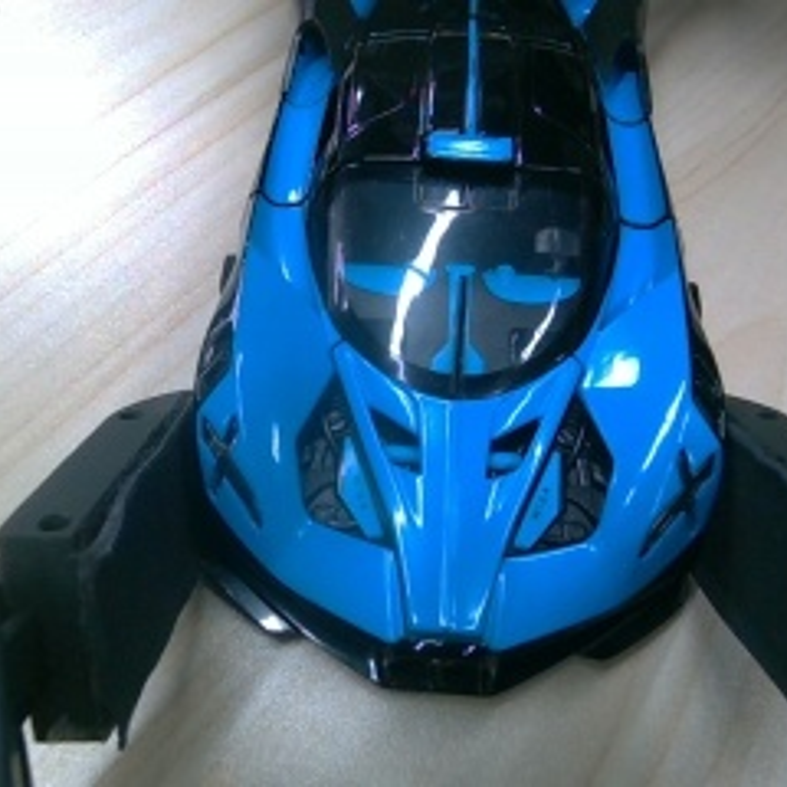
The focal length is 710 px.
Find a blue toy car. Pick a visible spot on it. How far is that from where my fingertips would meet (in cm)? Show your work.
Where the fingertips would meet: at (432, 441), depth ≈ 11.4 cm
Blue toy car: at (460, 388), depth ≈ 8.0 cm
Forward = object depth − fingertip depth = 8.0 − 11.4 = -3.4 cm
Right of the fingertips ≈ 0.0 cm
Down from the fingertips ≈ -0.8 cm
Distance = √(forward² + right² + down²) = √((-3.4)² + 0.0² + (-0.8)²) = 3.5 cm
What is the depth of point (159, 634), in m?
0.08
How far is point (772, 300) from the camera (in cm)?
12.8
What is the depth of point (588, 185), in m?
0.09
